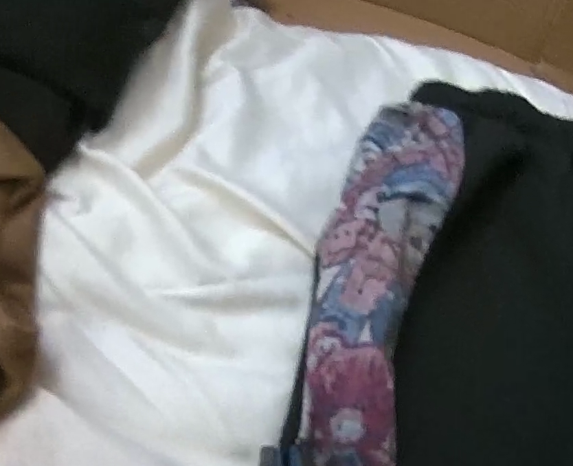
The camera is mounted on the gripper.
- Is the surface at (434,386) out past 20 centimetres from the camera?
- nope
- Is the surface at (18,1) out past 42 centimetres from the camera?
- nope
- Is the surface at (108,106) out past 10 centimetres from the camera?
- yep
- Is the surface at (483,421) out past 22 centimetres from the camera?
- nope
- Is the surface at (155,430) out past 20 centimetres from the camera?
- nope
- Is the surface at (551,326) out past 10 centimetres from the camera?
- yep
